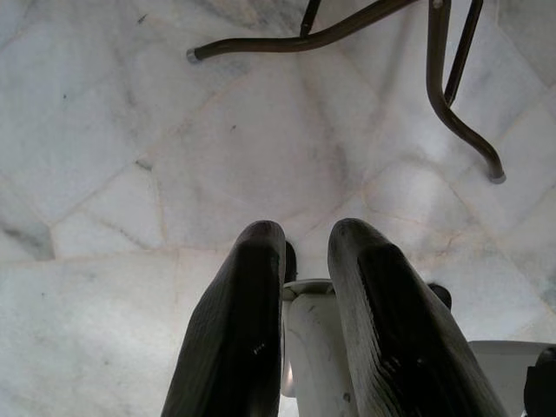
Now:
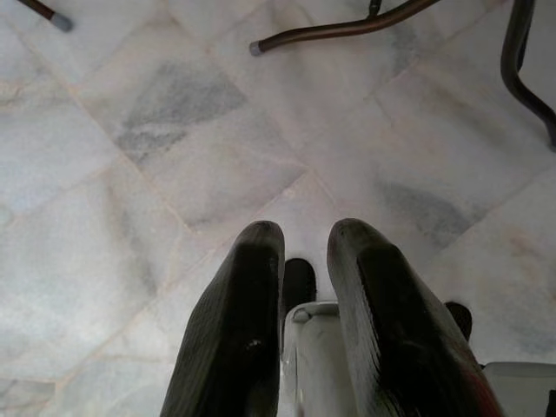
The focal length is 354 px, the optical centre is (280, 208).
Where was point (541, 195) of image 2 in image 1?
out of view
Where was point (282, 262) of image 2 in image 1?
on the gripper
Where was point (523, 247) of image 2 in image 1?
out of view
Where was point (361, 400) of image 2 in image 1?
on the gripper
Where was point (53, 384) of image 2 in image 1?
out of view
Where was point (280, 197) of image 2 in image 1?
hidden
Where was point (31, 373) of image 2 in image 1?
out of view
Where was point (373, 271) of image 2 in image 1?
on the gripper
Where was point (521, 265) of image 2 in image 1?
out of view
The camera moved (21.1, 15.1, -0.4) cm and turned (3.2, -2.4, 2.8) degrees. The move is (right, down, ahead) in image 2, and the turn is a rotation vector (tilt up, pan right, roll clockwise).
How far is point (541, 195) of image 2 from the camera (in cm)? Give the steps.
Match in image 1: out of view, so can't triangulate
Depth by eye ≈ 69.7 cm
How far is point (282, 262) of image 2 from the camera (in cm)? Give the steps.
Match in image 1: it moves with the camera, so can't triangulate
Depth by eye ≈ 8.4 cm
